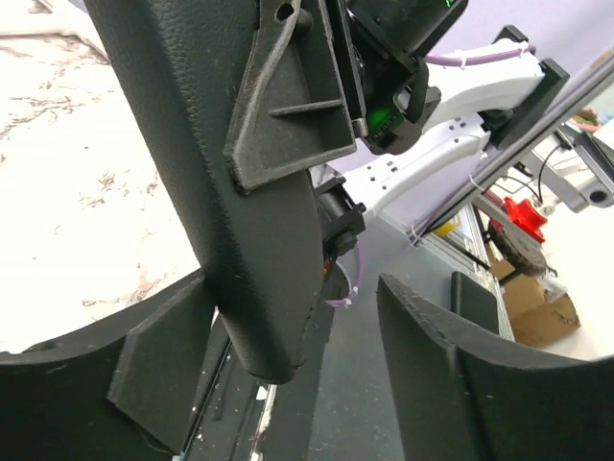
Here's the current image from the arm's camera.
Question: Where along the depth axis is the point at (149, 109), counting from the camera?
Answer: Somewhere near 10.6 centimeters.

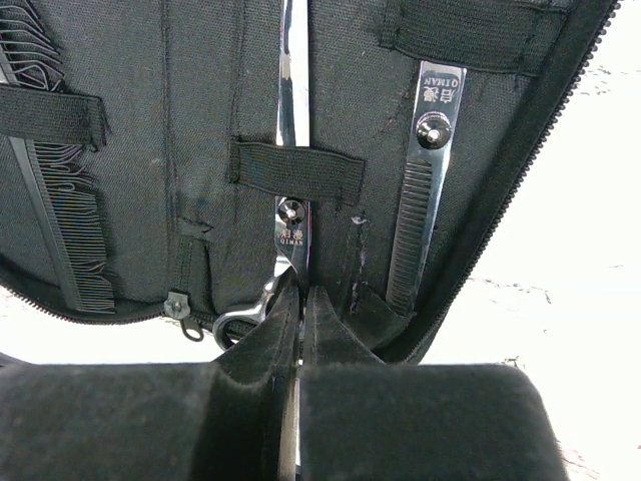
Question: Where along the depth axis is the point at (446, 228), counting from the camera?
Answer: Somewhere near 12.2 centimeters.

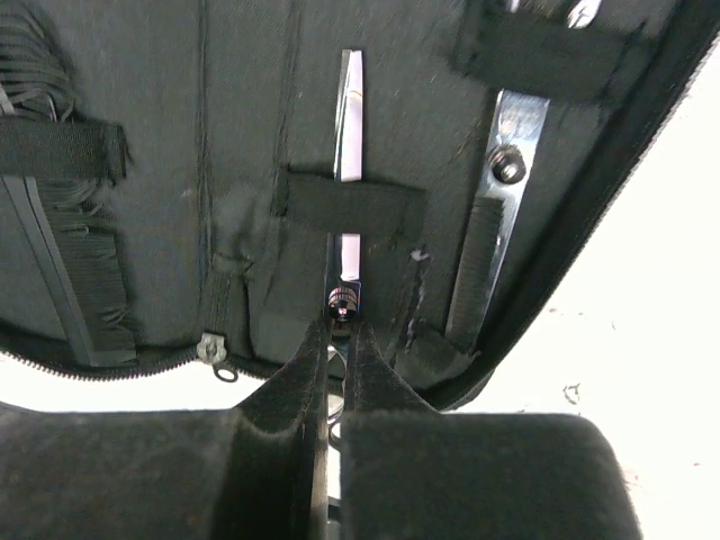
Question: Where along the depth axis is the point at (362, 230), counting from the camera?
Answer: Somewhere near 12.5 centimeters.

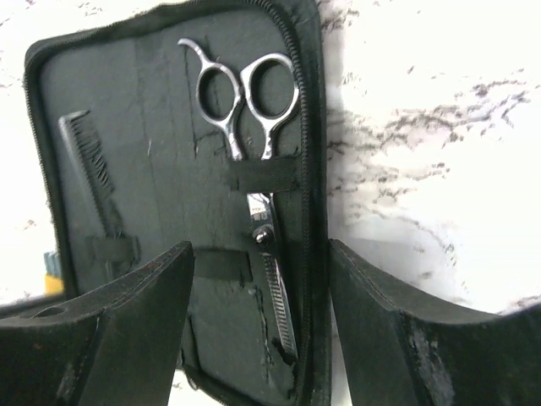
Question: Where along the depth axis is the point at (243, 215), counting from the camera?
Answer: Somewhere near 16.6 centimeters.

